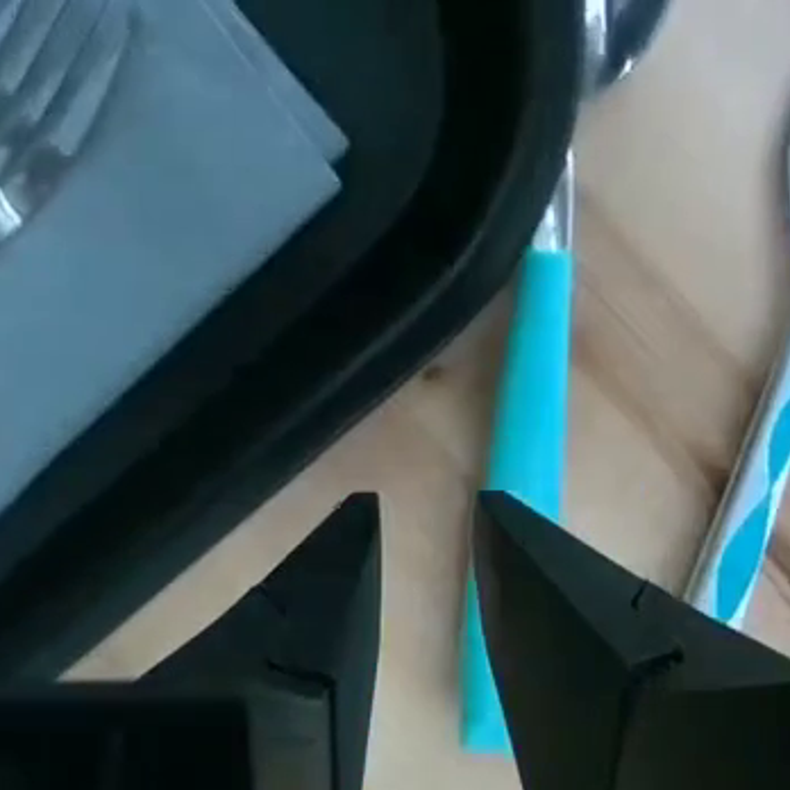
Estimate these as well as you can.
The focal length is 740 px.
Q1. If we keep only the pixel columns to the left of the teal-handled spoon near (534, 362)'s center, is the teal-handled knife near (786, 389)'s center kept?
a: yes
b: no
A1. b

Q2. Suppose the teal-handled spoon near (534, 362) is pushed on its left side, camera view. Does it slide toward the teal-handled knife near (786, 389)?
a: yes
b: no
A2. a

